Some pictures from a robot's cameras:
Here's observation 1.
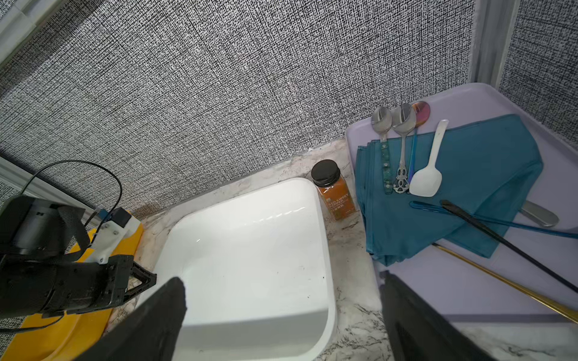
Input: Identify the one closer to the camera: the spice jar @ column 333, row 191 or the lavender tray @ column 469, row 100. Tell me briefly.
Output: Looks like the spice jar.
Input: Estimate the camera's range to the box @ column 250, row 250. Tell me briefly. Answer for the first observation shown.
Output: 376 mm, roughly.
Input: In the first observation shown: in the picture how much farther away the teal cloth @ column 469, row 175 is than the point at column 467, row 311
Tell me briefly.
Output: Just about 78 mm.
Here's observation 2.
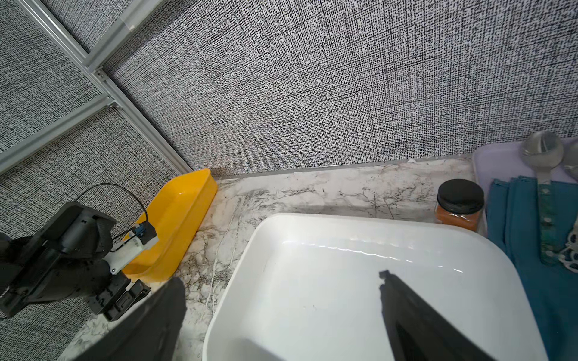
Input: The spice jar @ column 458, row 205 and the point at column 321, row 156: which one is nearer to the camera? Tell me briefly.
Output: The spice jar @ column 458, row 205 sits closer.
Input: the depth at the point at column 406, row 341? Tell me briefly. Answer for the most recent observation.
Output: It's roughly 79 mm from the lens.
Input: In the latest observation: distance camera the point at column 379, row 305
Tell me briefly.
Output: The point at column 379, row 305 sits about 296 mm away.
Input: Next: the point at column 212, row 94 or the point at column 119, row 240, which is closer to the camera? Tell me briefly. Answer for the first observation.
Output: The point at column 119, row 240 is closer.
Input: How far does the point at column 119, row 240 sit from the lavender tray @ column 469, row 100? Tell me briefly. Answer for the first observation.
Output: I'd say 684 mm.
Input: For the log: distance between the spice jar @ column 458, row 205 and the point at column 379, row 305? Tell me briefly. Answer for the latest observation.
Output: approx 169 mm
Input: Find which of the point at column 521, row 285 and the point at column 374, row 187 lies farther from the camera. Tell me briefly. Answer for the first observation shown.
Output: It would be the point at column 374, row 187.
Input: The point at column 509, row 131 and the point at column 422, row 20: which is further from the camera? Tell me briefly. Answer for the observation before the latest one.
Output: The point at column 422, row 20 is the farther one.
